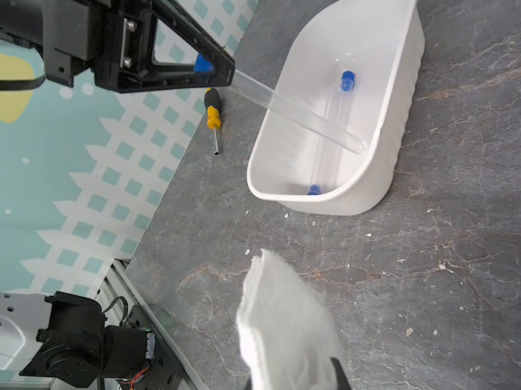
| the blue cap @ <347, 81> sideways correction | Right 7 cm |
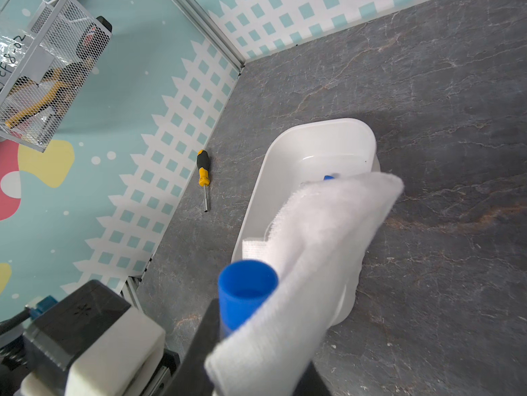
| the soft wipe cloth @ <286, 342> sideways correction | Right 1 cm |
